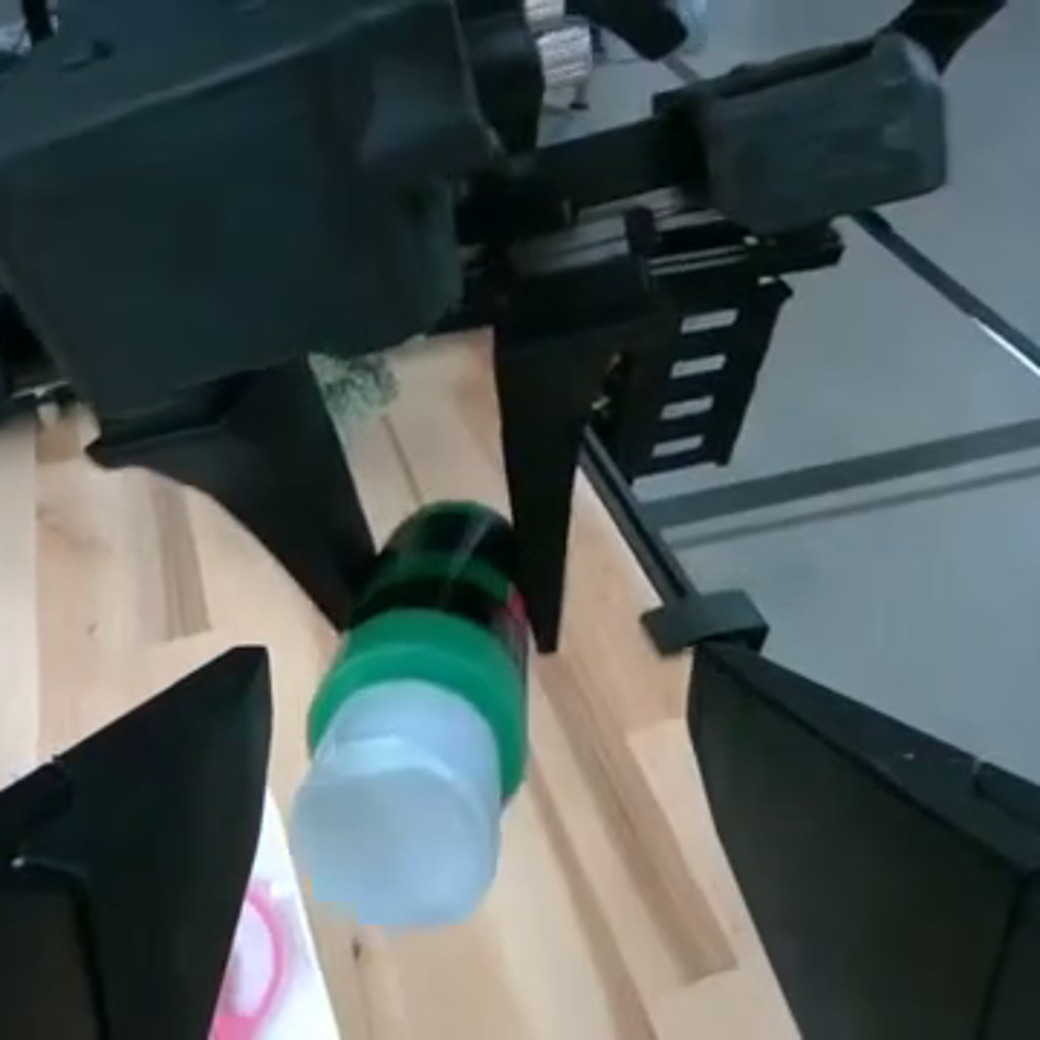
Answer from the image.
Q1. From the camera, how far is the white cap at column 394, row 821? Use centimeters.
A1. About 11.5cm.

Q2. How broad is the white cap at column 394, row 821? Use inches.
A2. About 1.0in.

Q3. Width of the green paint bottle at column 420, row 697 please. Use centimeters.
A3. About 3.0cm.

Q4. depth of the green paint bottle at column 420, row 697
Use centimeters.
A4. About 12.8cm.

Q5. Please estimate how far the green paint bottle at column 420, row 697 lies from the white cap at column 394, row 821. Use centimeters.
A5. About 1.9cm.

